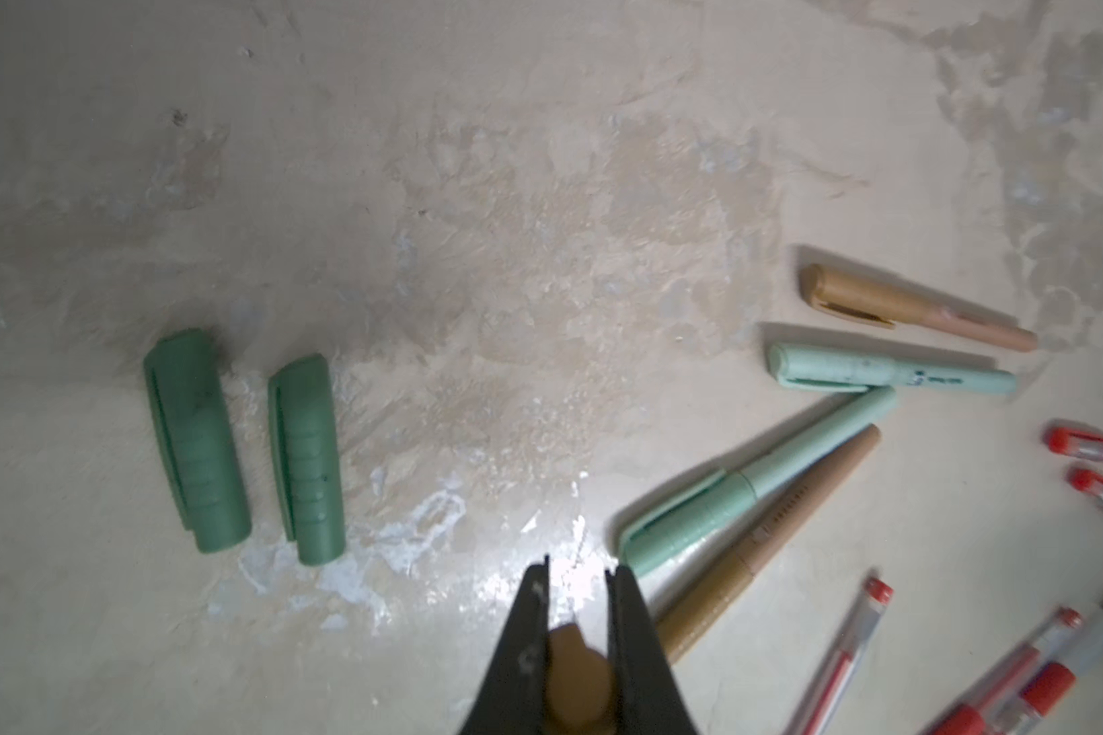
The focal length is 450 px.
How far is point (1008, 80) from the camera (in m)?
0.205
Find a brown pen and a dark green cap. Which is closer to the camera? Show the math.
Brown pen: at (730, 574), depth ≈ 17.8 cm
Dark green cap: at (187, 403), depth ≈ 12.1 cm
Comparison: 12.1 < 17.8
Closer: dark green cap
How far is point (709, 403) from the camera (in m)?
0.179
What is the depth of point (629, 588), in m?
0.083
